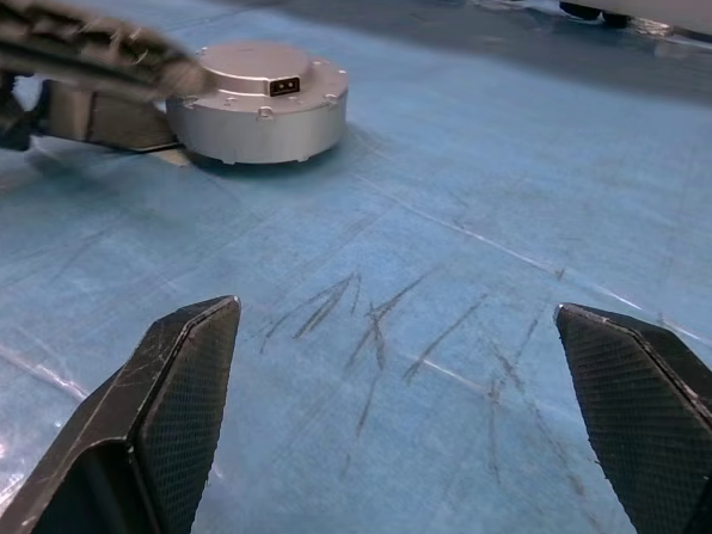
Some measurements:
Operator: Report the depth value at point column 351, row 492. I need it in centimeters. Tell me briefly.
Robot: Maybe 11.3 centimetres.
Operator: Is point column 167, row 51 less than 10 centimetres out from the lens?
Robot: no
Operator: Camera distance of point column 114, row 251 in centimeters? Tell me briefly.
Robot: Roughly 17.8 centimetres.
